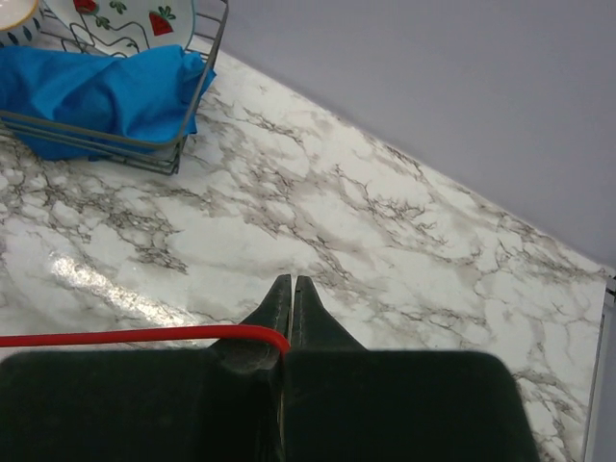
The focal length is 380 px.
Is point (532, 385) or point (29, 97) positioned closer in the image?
point (29, 97)

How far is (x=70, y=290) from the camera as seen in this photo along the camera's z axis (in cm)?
43.2

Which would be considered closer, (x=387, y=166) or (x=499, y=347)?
(x=499, y=347)

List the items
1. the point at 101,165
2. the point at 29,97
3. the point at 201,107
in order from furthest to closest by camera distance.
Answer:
the point at 201,107
the point at 101,165
the point at 29,97

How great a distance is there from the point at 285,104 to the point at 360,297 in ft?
1.04

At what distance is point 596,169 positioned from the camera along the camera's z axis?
0.47m

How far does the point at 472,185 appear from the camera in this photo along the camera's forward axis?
1.950ft

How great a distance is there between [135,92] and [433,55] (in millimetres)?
344

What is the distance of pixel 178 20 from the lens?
1.599 feet

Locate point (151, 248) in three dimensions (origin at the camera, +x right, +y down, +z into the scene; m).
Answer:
(-0.197, 0.019, 0.467)

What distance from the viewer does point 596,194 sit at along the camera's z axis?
1.653 feet

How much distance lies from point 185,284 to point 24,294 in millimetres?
174

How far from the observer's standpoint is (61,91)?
416 mm

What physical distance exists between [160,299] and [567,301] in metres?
0.58

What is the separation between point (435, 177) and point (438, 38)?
21.8 cm

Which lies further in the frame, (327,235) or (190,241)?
(327,235)

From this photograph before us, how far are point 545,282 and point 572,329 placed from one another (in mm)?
74

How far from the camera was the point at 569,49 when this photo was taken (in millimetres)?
377

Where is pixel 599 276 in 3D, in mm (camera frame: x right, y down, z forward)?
(455, 69, 589)

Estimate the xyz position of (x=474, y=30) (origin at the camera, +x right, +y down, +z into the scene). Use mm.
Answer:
(177, -219, 404)

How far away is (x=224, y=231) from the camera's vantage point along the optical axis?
1.620 ft

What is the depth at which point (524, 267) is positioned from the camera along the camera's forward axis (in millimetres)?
567

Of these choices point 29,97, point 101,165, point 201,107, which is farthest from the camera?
point 201,107
